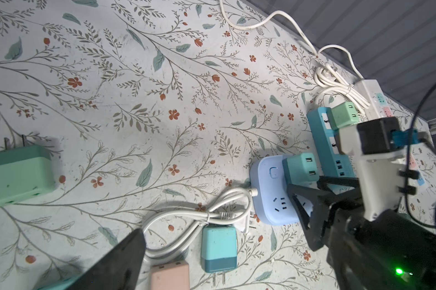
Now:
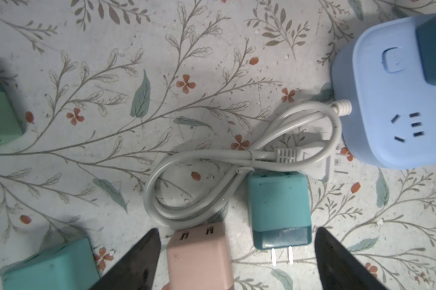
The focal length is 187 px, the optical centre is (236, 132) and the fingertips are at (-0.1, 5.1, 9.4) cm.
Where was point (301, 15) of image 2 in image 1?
[237, 142]
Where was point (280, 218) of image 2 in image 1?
[221, 252]
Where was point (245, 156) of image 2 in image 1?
[204, 215]
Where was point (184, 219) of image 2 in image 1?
[159, 258]
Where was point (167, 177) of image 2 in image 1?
[152, 228]
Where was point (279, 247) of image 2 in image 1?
[219, 272]
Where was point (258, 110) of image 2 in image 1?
[212, 189]
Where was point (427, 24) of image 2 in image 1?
[286, 159]
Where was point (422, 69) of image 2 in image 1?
[285, 178]
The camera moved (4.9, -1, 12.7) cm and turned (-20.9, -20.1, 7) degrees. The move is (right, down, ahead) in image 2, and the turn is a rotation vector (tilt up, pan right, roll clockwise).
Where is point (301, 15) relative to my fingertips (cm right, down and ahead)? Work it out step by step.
Match in image 1: (237, 142)
Lens distortion: small, but non-square pixels can throw off triangulation
Estimated depth ≈ 15.6 cm
Right of the camera ≈ 5.4 cm
Down from the camera ≈ -9.2 cm
Offset = (right, down, depth) − fingertips = (5.4, -9.2, 15.6) − (-0.1, 5.1, 9.4) = (5.5, -14.3, 6.2) cm
If I closed now, would that point be between the fingertips? no
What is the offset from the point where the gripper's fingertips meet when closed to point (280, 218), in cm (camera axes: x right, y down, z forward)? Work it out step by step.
Match in image 1: (221, 252)
Lens distortion: small, but non-square pixels can throw off triangulation
Estimated depth ≈ 12.6 cm
Right of the camera ≈ 2.9 cm
Down from the camera ≈ 5.5 cm
Offset = (right, down, depth) − fingertips = (2.9, 5.5, 12.6) − (-0.1, 5.1, 9.4) = (3.0, 0.4, 3.2) cm
If I closed now, would that point be between the fingertips? no
